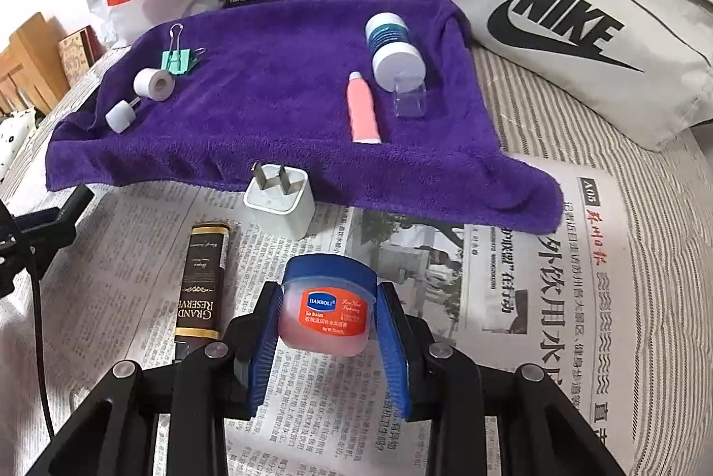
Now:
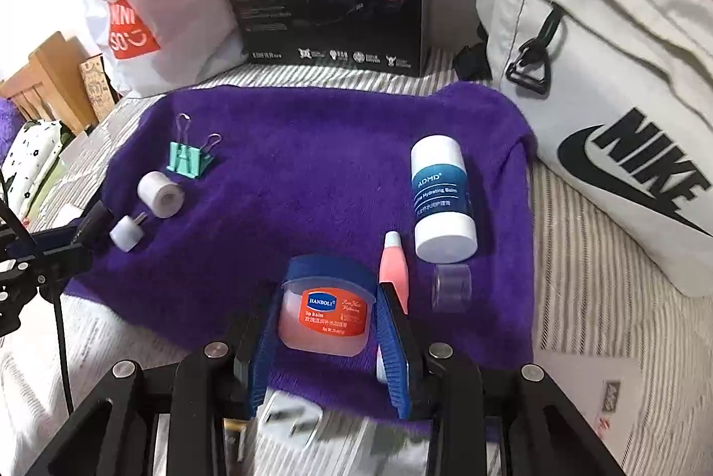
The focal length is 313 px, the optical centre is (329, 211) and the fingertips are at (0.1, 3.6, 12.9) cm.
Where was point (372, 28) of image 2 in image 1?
out of view
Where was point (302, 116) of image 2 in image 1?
[276, 23]
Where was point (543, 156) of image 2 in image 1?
[477, 36]
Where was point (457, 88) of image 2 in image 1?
out of view
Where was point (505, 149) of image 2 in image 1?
[441, 20]
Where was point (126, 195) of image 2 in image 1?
[120, 95]
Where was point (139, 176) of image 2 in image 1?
[134, 74]
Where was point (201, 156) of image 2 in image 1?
[190, 57]
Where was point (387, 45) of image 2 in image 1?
out of view
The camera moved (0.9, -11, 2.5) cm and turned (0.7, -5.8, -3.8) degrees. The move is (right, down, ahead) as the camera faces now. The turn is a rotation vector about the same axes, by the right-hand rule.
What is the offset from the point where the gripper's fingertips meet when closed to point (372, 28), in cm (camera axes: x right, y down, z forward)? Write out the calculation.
In image 1: out of view, so can't triangulate
Estimated depth ≈ 26.7 cm
Right of the camera ≈ 4.2 cm
Down from the camera ≈ -17.9 cm
From the fingertips = (right, down, depth) - fingertips = (4.2, -17.9, 26.7) - (0.1, 3.6, 12.9) = (4.1, -21.5, 13.8) cm
Would the fingertips close on that exact spot? no
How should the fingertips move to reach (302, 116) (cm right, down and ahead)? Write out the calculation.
In image 1: (276, 23)
Lens distortion: too large to triangulate
Estimated depth ≈ 25.4 cm
Right of the camera ≈ -2.3 cm
Down from the camera ≈ -8.0 cm
From the fingertips = (right, down, depth) - fingertips = (-2.3, -8.0, 25.4) - (0.1, 3.6, 12.9) = (-2.4, -11.6, 12.5) cm
Would the fingertips close on that exact spot? no
